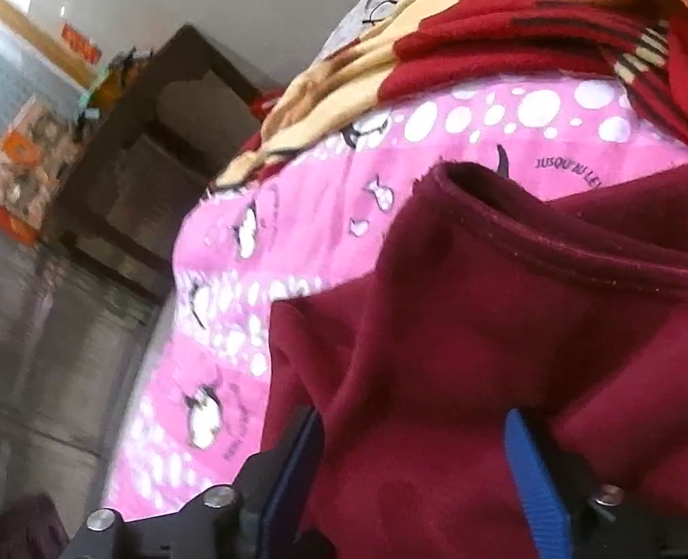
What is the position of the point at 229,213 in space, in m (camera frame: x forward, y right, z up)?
(0.334, -0.094, 0.054)

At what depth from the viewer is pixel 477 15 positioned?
177 millimetres

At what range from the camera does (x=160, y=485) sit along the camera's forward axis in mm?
272

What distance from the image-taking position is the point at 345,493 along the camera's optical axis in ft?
0.465

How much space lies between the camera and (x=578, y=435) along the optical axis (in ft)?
0.305

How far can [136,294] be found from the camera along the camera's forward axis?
2060 mm

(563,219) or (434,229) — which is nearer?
(563,219)

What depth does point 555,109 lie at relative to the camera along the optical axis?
15.0cm

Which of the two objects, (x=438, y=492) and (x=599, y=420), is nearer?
(x=599, y=420)

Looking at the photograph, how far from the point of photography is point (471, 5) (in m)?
0.183

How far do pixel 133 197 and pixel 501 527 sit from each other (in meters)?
2.436

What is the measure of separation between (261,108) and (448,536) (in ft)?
5.526

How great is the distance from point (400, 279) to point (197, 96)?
6.353ft

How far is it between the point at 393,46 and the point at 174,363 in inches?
12.31

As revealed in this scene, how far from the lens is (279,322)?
0.638ft

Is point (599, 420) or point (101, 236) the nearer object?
point (599, 420)

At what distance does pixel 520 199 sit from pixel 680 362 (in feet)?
0.195

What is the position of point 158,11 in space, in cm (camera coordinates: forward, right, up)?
(133.8, -80.3, 108.1)

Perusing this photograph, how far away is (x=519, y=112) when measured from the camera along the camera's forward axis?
161mm

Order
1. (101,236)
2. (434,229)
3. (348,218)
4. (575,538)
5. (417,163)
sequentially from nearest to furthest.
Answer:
(575,538), (434,229), (417,163), (348,218), (101,236)

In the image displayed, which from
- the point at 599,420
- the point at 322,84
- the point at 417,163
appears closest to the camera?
the point at 599,420

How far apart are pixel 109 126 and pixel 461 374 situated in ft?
5.055

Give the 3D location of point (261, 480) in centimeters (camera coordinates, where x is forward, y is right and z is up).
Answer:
(8.2, -1.9, -4.2)
